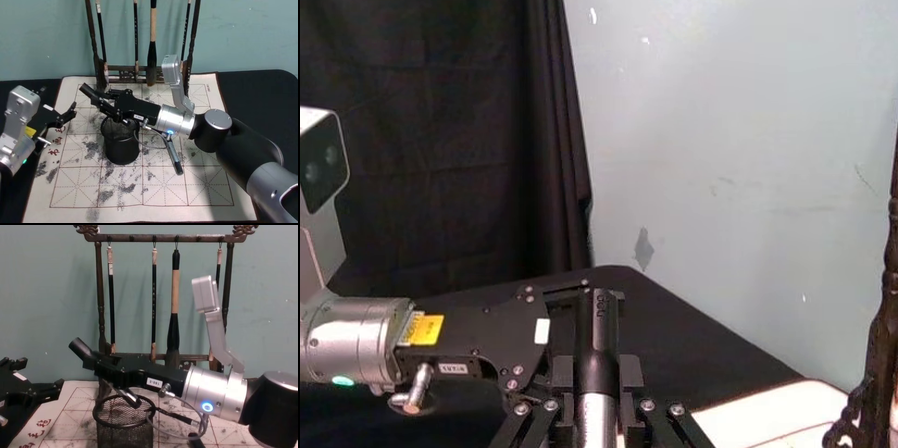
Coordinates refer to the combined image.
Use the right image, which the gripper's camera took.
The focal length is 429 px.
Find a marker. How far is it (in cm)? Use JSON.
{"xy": [598, 353], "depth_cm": 16.1}
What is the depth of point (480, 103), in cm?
77.8
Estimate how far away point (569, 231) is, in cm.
83.7
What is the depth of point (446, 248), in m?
0.819
